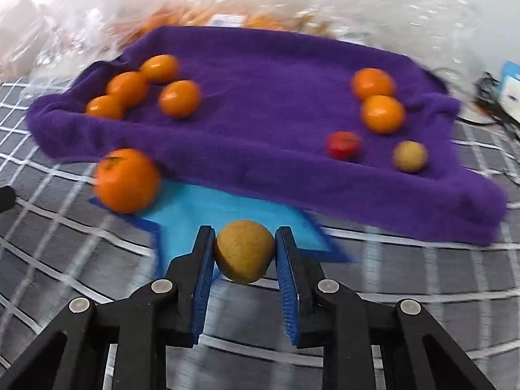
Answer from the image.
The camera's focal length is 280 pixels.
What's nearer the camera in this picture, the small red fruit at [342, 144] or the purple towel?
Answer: the small red fruit
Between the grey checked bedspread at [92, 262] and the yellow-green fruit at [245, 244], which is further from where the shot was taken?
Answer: the grey checked bedspread
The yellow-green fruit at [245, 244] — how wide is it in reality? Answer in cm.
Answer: 2.4 cm
